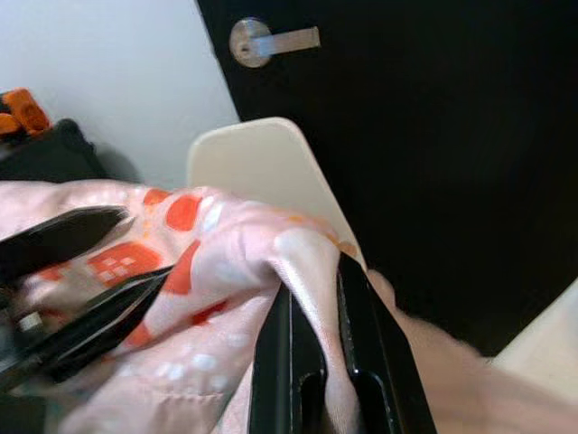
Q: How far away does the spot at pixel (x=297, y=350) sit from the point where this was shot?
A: 0.069m
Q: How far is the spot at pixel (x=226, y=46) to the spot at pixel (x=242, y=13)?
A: 0.065m
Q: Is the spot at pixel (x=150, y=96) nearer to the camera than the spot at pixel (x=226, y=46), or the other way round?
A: the spot at pixel (x=226, y=46)
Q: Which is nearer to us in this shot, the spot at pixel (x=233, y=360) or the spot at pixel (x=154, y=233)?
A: the spot at pixel (x=233, y=360)
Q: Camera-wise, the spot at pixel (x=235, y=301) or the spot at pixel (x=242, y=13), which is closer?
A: the spot at pixel (x=235, y=301)
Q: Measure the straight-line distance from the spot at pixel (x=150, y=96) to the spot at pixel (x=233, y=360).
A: 0.861m
